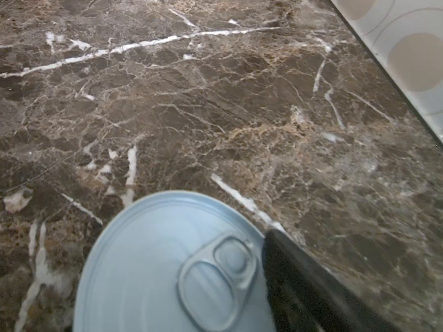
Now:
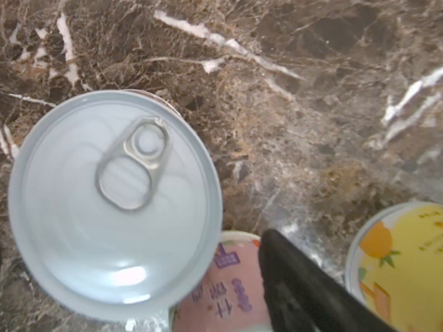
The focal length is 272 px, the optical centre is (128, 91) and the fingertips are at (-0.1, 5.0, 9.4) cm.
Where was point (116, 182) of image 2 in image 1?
[198, 293]
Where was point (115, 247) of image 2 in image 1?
out of view
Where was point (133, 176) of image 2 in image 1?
[217, 291]
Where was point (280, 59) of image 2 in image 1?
[324, 259]
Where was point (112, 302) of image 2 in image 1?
out of view
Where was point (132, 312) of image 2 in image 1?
out of view
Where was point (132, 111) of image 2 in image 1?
[220, 223]
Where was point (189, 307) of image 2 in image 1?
out of view
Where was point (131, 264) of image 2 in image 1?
out of view
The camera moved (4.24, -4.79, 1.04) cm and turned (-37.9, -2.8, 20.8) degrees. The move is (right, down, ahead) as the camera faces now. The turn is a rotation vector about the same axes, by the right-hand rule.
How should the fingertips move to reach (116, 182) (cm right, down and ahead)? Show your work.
Match in image 1: (198, 293)
Lens distortion: small
Corrected for the turn = (198, 293) rotated by (37.9, 2.8, -20.8) degrees = (226, 57)
Parallax in y = 57 - 182 = -125 px
Pixels from centre = 57 - 91 = -34 px
Depth = (focal length * move down - pixels from centre * move ahead) / parallax = (272 * (-4.79) - (-34) * 1.04) / (-125) = (-1302.88 - (-35.36)) / (-125) = -1267.52 / (-125) = 10.1 cm
Right of the camera ~ -0.5 cm
Down from the camera ~ 3.2 cm
From the fingertips = (right, down, depth) - fingertips = (-0.5, 3.2, 10.1) - (-0.1, 5.0, 9.4) = (-0.4, -1.8, 0.7) cm
Between the fingers? maybe
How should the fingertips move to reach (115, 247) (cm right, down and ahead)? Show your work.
Match in image 1: out of view, so can't triangulate
Depth ~ 9.9 cm
Right of the camera ~ -0.5 cm
Down from the camera ~ 5.3 cm
From the fingertips = (right, down, depth) - fingertips = (-0.5, 5.3, 9.9) - (-0.1, 5.0, 9.4) = (-0.4, 0.3, 0.5) cm
Between the fingers? yes
